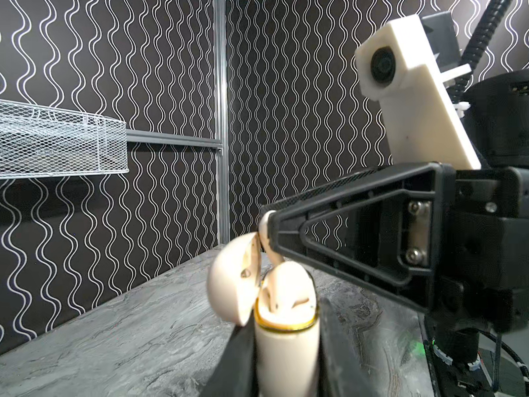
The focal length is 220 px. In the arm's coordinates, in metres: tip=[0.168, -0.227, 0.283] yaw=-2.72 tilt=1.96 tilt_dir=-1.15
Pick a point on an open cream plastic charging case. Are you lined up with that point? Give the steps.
Open cream plastic charging case: at (286, 364)
Going straight down, the gripper lands at: (289, 313)
Error right in the picture: about -0.001 m
Error up in the picture: about -0.029 m
Picture right, in the arm's axes = (cos(yaw), sin(yaw)) = (cos(-2.72), sin(-2.72)) = (-0.912, -0.409)
Picture up, in the arm's axes = (-sin(yaw), cos(yaw)) = (0.409, -0.912)
Move = error right * picture right + error up * picture up = -0.001 * (-0.912, -0.409) + (-0.029) * (0.409, -0.912) = (-0.011, 0.027) m
New position = tip + move = (0.168, -0.227) + (-0.011, 0.027) = (0.157, -0.200) m
Length of the move = sqrt((-0.011)^2 + 0.027^2) = 0.029 m
Lined up (within 0.02 m)? 0.029 >= 0.02, so no
